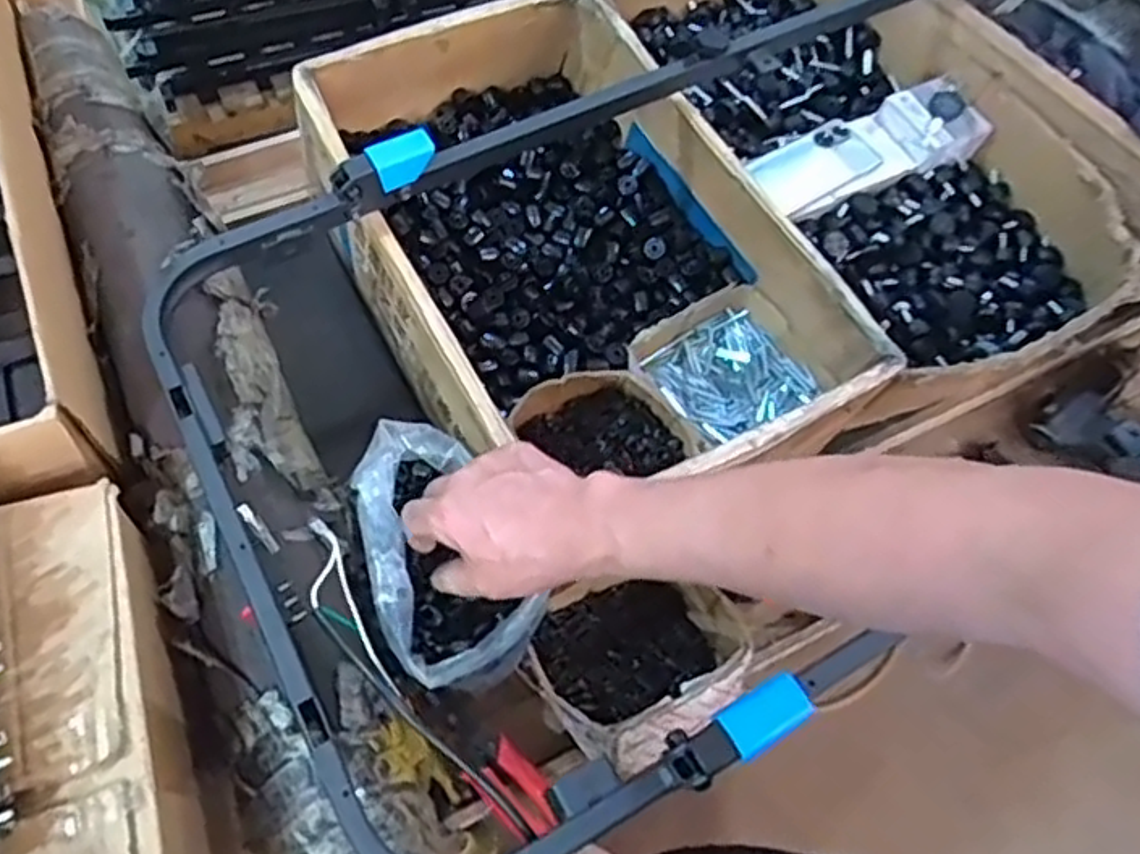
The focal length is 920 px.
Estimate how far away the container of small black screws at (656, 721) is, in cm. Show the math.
Edge pixels: (559, 725), (737, 612)
Physical size ≈ 17.3 cm
Size in the image = √((737 - 559)² + (725 - 612)²) = 211 px
Depth = focal length · physical size / size in the image = 920 · 17.3 / 211 = 75.4 cm
